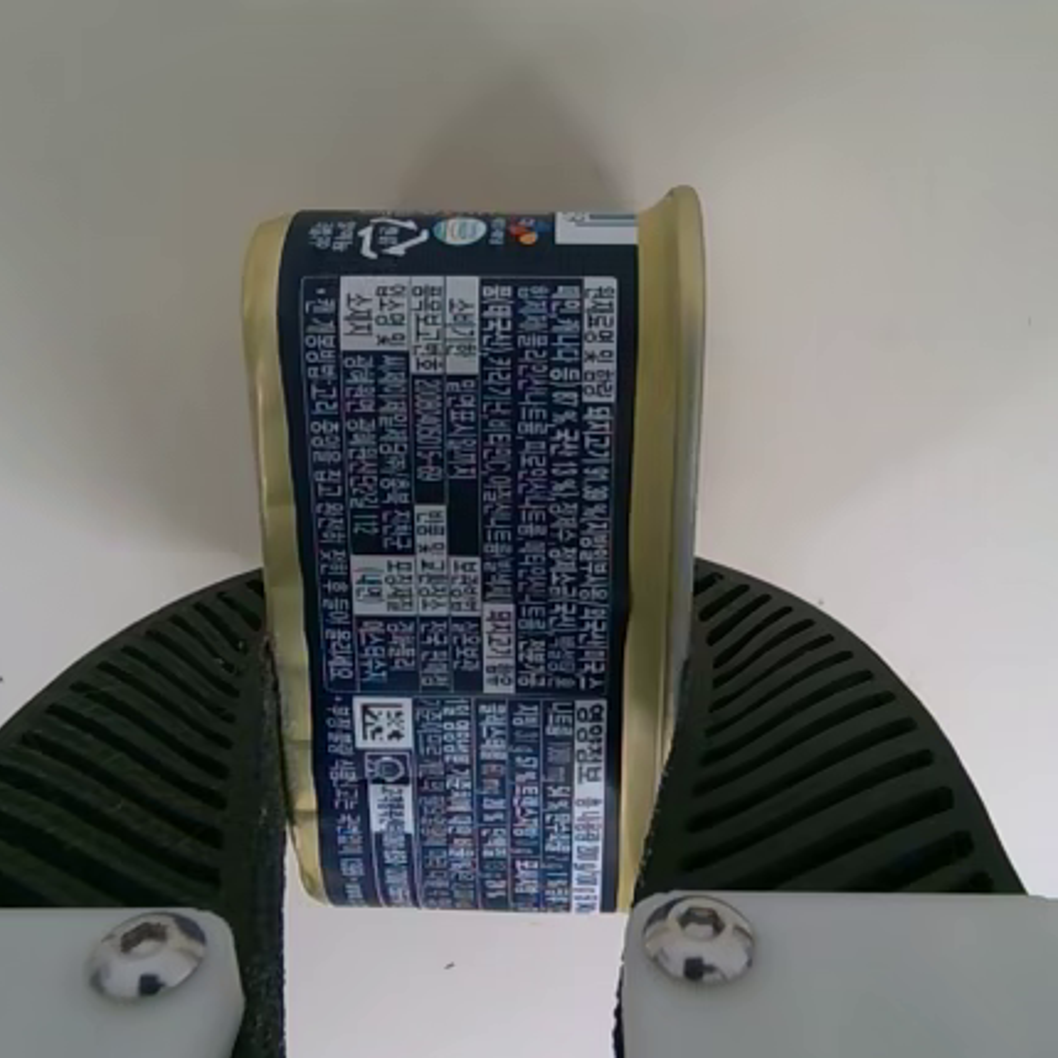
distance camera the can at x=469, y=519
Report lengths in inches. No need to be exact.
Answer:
approximately 4 inches
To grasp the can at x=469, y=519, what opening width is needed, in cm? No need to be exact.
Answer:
approximately 5 centimeters
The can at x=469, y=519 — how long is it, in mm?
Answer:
approximately 80 millimeters
